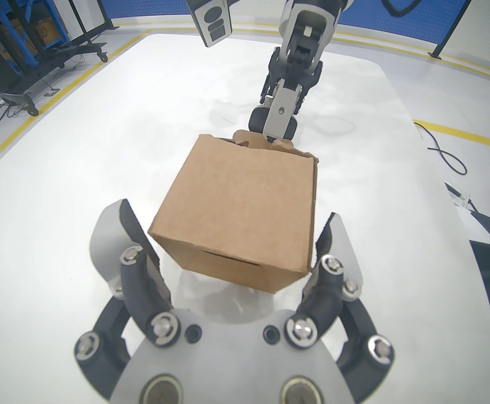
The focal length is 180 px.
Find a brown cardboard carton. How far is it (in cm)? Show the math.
Location: (235, 215)
Endpoints: (170, 187), (312, 226)
Apparent size = √((312 - 170)² + (226 - 187)²) = 147 px
True size ≈ 8.1 cm
Distance from the camera = focal length × true size / apparent size = 180 × 8.1 / 147 = 9.9 cm
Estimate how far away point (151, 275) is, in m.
0.075
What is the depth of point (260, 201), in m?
0.101
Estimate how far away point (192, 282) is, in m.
0.151
